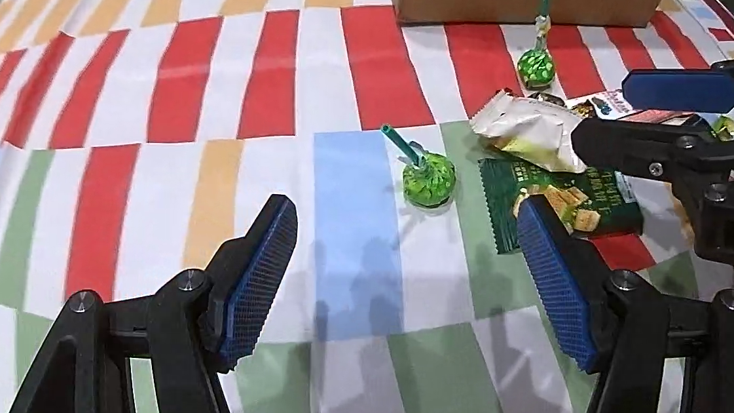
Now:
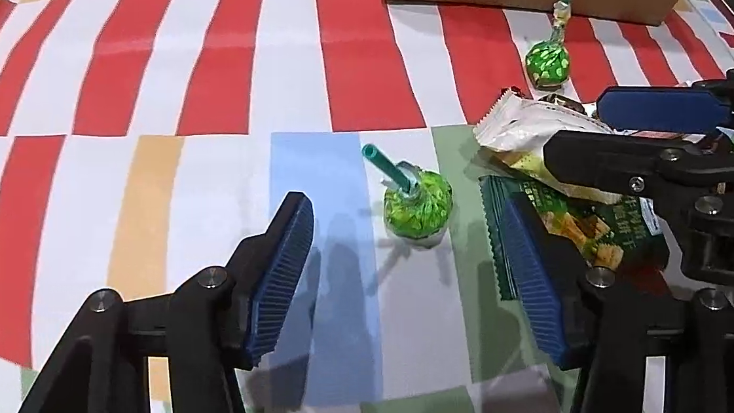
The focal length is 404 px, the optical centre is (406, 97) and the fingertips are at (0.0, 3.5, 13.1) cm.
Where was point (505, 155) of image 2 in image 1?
[496, 141]
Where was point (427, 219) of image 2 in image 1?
[435, 189]
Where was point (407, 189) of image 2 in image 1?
[416, 162]
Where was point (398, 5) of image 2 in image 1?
[410, 27]
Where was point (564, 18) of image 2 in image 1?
[545, 29]
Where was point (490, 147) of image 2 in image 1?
[483, 134]
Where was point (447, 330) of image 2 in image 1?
[454, 277]
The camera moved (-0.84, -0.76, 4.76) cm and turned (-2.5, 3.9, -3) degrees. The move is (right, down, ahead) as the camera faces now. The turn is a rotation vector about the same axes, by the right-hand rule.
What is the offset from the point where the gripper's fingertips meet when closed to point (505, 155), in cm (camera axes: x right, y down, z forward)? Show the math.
Match in image 1: (496, 141)
Lens distortion: small
Corrected for the turn = (496, 141) rotated by (2.5, -3.9, 3) degrees = (465, 127)
Disparity in x = 465 - 505 = -40 px
Pixels from centre = 465 - 406 = 59 px
Depth = (focal length * move right - pixels from centre * move ahead) / disparity = (404 * (-0.84) - 59 * 4.76) / (-40) = (-339.36 - 280.84) / (-40) = -620.2 / (-40) = 15.5 cm
Right of the camera = (x - centre x) * depth / focal length = (505 - 406) * 15.5 / 404 = 3.8 cm
Down from the camera = (y - centre y) * depth / focal length = (155 - 97) * 15.5 / 404 = 2.2 cm
Offset = (right, down, depth) - fingertips = (3.8, 2.2, 15.5) - (0.0, 3.5, 13.1) = (3.8, -1.3, 2.4) cm
Between the fingers? no
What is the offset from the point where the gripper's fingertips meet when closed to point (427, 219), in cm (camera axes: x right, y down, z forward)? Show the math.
Match in image 1: (435, 189)
Lens distortion: small
Corrected for the turn = (435, 189) rotated by (2.5, -3.9, 3) degrees = (403, 171)
Disparity in y = 171 - 219 = -48 px
Pixels from centre = 171 - 97 = 74 px
Depth = (focal length * move down - pixels from centre * move ahead) / disparity = (404 * (-0.76) - 74 * 4.76) / (-48) = (-307.04 - 352.24) / (-48) = -659.28 / (-48) = 13.7 cm
Right of the camera ≈ 0.7 cm
Down from the camera ≈ 4.3 cm
Offset = (right, down, depth) - fingertips = (0.7, 4.3, 13.7) - (0.0, 3.5, 13.1) = (0.7, 0.8, 0.6) cm
Between the fingers? yes
